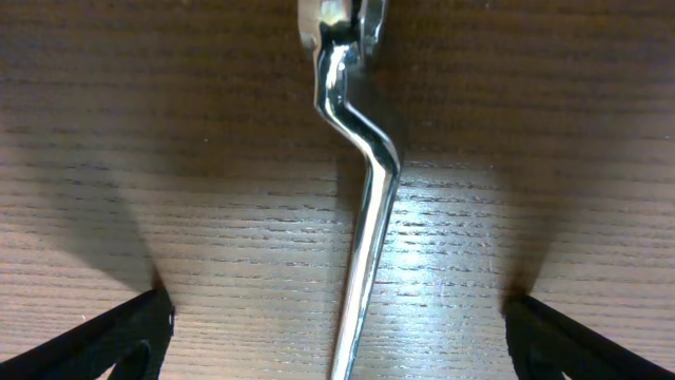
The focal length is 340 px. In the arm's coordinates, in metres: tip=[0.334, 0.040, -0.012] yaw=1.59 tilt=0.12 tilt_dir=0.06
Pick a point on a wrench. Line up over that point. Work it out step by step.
Wrench: pixel (367, 201)
Going straight down, the gripper lands at: (336, 308)
Error right in the image ~ 0.007 m
Error up in the image ~ 0.038 m
Image right, in the arm's axes = (cos(yaw), sin(yaw)) = (cos(1.59), sin(1.59)) = (-0.019, 1.000)
Image up, in the arm's axes = (-sin(yaw), cos(yaw)) = (-1.000, -0.019)
Move = error right * image right + error up * image up = 0.007 * (-0.019, 1.000) + 0.038 * (-1.000, -0.019) = (-0.038, 0.006) m
Goal = tip + move = (0.334, 0.040) + (-0.038, 0.006) = (0.296, 0.046) m
Distance to move = sqrt((-0.038)**2 + 0.006**2) = 0.038 m
Lined up already (within 0.02 m)? 0.038 >= 0.02, so no
